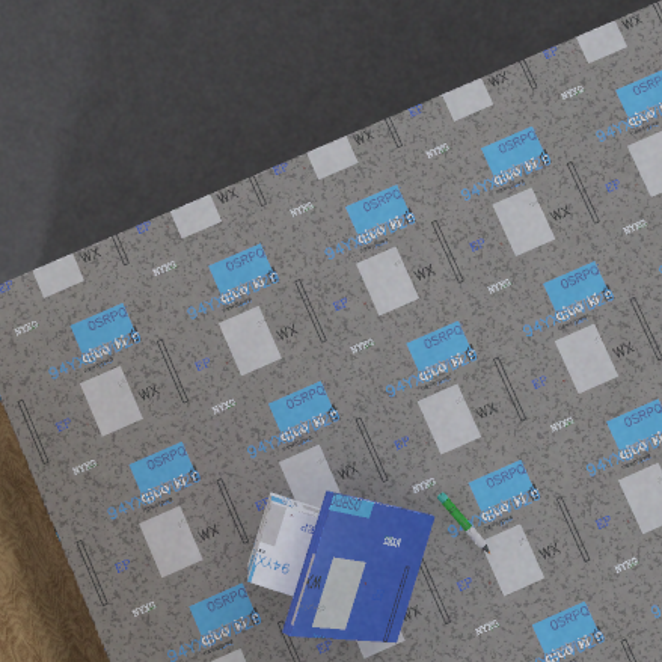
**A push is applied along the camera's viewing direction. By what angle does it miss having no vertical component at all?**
84 degrees.

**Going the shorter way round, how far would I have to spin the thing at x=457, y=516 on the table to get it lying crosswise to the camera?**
50 degrees.

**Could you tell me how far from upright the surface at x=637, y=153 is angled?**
90 degrees.

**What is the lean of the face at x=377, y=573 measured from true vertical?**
45 degrees.

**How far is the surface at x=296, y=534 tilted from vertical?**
90 degrees.

